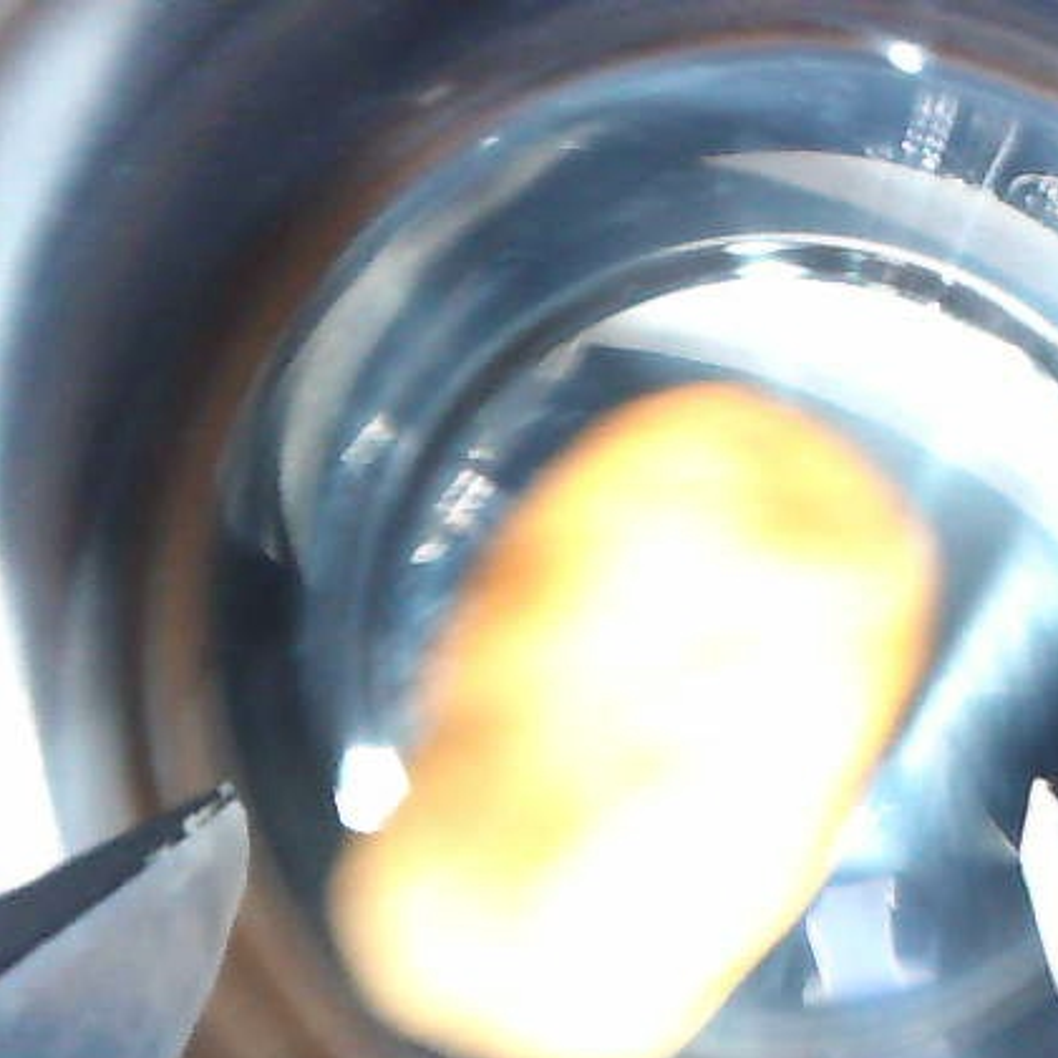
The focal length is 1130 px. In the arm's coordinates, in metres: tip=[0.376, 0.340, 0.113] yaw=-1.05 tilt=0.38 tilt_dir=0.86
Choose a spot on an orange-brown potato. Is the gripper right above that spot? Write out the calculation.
Orange-brown potato: pixel (653, 719)
Spot straight below the gripper: (685, 778)
Offset right in the image ≈ -0.004 m
Offset up in the image ≈ 0.008 m
Image right, in the arm's axes = (cos(yaw), sin(yaw)) = (cos(-1.05), sin(-1.05)) = (0.498, -0.867)
Image up, in the arm's axes = (-sin(yaw), cos(yaw)) = (0.867, 0.498)
Move = offset right × image right + offset up × image up = -0.004 × (0.498, -0.867) + 0.008 × (0.867, 0.498) = (0.005, 0.007) m
Goal = tip + move = (0.376, 0.340) + (0.005, 0.007) = (0.381, 0.347) m
Length of the move = √(0.005² + 0.007²) = 0.009 m
Lined up (within 0.02 m)? 0.009 < 0.02, so yes
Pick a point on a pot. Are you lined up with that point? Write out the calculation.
Pot: pixel (89, 379)
Spot straight below the gripper: (685, 778)
Offset right in the image ≈ -0.082 m
Offset up in the image ≈ 0.055 m
Image right, in the arm's axes = (cos(yaw), sin(yaw)) = (cos(-1.05), sin(-1.05)) = (0.498, -0.867)
Image up, in the arm's axes = (-sin(yaw), cos(yaw)) = (0.867, 0.498)
Move = offset right × image right + offset up × image up = -0.082 × (0.498, -0.867) + 0.055 × (0.867, 0.498) = (0.007, 0.098) m
Goal = tip + move = (0.376, 0.340) + (0.007, 0.098) = (0.383, 0.438) m
Length of the move = √(0.007² + 0.098²) = 0.098 m
Lined up (within 0.02 m)? 0.098 ≥ 0.02, so no
